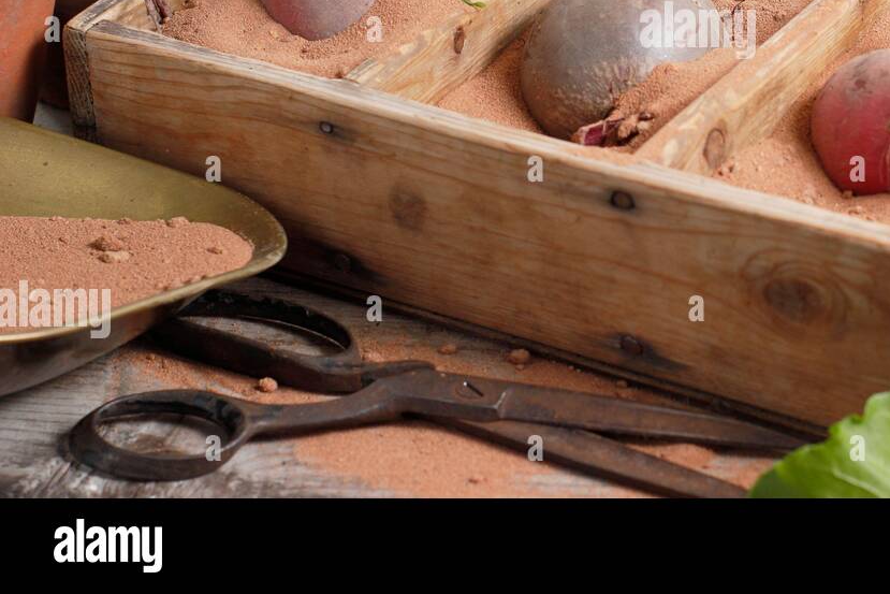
Q1. Let me know the depth of the scissors. Use cm. Use a full sentence.
A1. The estimated depth of the scissors from the camera is 73.3 centimetres.

Q2. Camera distance of the wooden crate side panel seen at (x=542, y=234) in cm? Use a full sentence.
A2. The scene depth at the wooden crate side panel seen at (x=542, y=234) is 74.8 centimetres.

Q3. If you measured straight from the scissors seen at (x=398, y=397) to the wooden crate side panel seen at (x=542, y=234) with a ruler, what would you get in cm? Use a full sentence.
A3. Measured in 3D, the distance from the scissors seen at (x=398, y=397) to the wooden crate side panel seen at (x=542, y=234) is 6.4 centimetres.

Q4. Camera-to-point (x=190, y=246) range in cm? Use a full sentence.
A4. From the viewpoint of this photo, point (x=190, y=246) is 76.0 centimetres away.

Q5. is the camera less than 30 centimetres away from point (x=582, y=95)
(yes/no)
A5. no

Q6. I'd like the distance from the camera to point (x=758, y=313). Use cm. Use a full sentence.
A6. The z-distance from the camera to point (x=758, y=313) is 72.5 centimetres.

